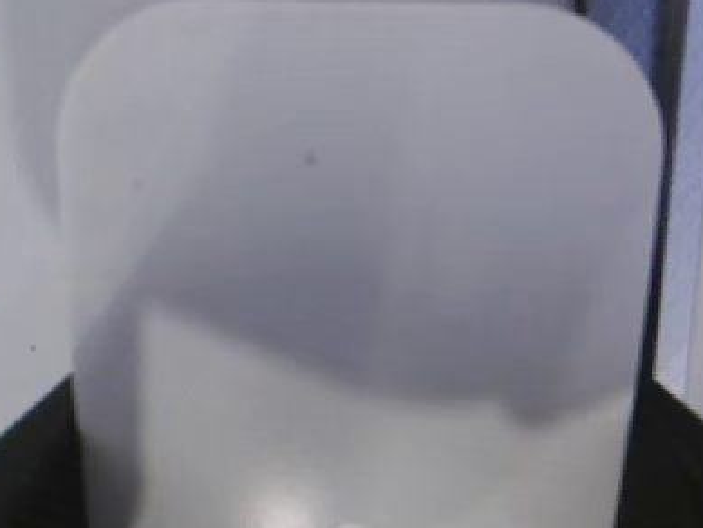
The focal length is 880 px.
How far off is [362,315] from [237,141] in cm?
2.3

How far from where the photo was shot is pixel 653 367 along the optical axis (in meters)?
0.136

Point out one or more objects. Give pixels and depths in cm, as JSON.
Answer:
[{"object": "eraser", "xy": [356, 326], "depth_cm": 9.6}]

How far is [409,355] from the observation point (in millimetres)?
97

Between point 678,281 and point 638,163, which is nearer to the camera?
point 638,163

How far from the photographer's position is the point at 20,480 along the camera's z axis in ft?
0.284

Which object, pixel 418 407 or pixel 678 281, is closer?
pixel 418 407

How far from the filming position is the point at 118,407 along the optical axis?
0.100m

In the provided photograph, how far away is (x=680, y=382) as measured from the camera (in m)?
0.137

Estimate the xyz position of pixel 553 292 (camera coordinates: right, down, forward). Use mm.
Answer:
(22, 3, 95)

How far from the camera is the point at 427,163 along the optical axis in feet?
0.299

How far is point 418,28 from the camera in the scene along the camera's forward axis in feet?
0.289

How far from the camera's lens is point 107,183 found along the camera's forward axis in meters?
0.092

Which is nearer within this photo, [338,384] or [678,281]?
[338,384]

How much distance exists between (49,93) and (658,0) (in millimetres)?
78

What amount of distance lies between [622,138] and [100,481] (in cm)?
6.8

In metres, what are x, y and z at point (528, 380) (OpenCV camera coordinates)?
(0.020, 0.013, 0.099)
